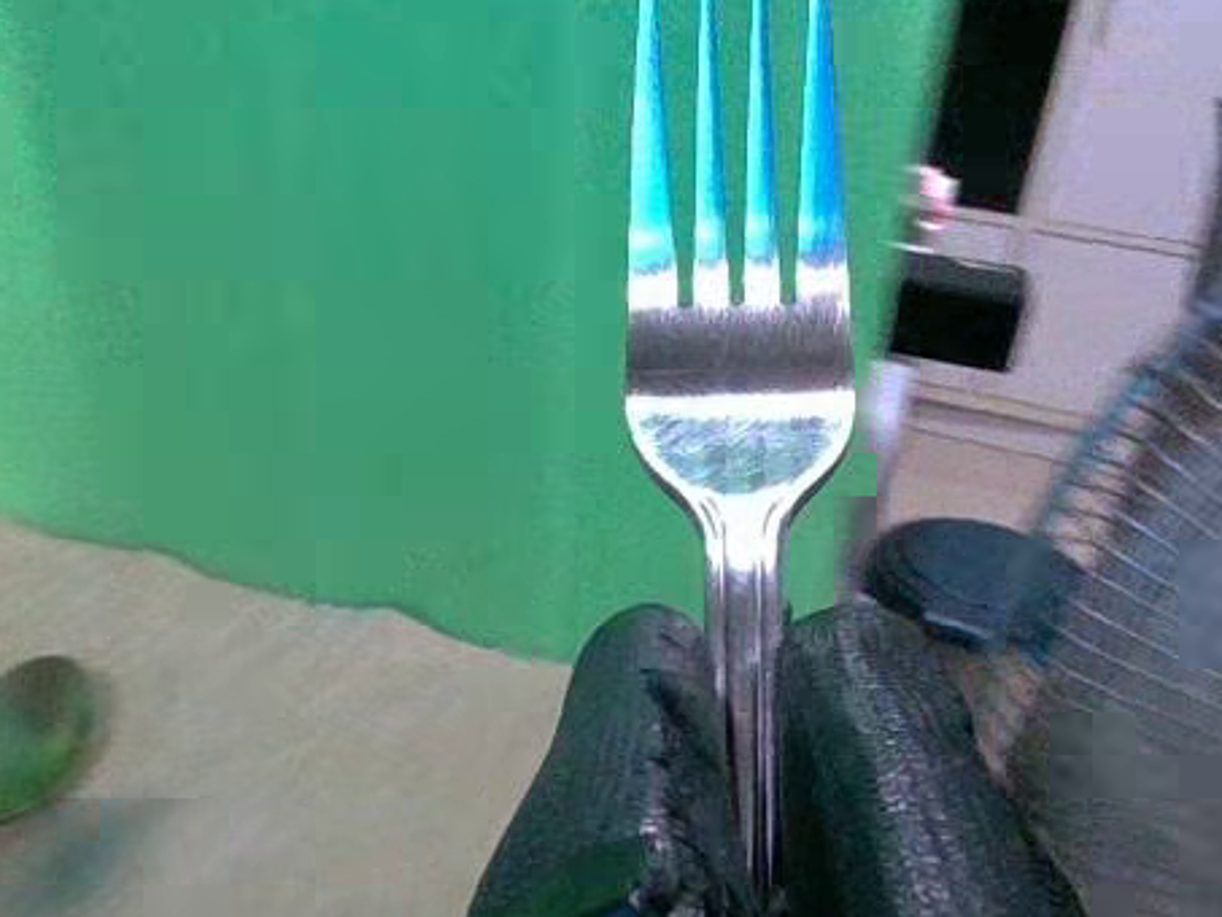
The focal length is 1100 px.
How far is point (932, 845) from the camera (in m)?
0.064
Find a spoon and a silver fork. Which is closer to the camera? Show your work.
Spoon: at (4, 756), depth ≈ 31.4 cm
Silver fork: at (735, 387), depth ≈ 12.1 cm
Depths: 12.1 < 31.4
Closer: silver fork
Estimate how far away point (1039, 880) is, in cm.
6.4
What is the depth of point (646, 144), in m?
0.127
